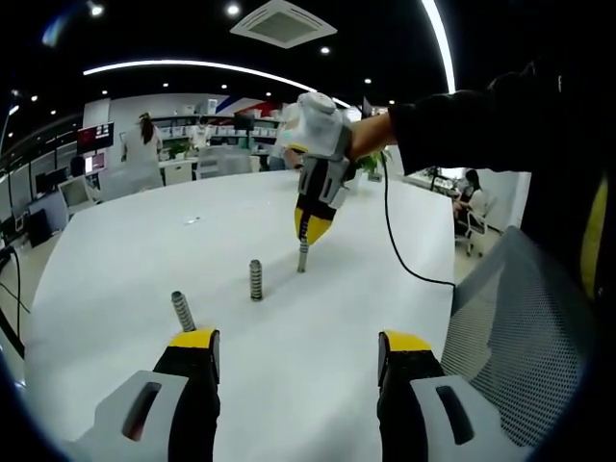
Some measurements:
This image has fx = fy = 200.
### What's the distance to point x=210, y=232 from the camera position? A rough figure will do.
Around 430 mm.

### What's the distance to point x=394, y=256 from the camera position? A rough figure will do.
Around 401 mm.

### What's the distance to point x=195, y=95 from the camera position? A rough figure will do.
Around 3799 mm.

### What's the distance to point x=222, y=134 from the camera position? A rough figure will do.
Around 4541 mm.

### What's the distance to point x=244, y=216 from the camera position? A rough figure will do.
Around 539 mm.

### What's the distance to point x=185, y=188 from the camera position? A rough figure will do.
Around 828 mm.

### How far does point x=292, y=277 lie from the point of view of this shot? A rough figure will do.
I'd say 314 mm.

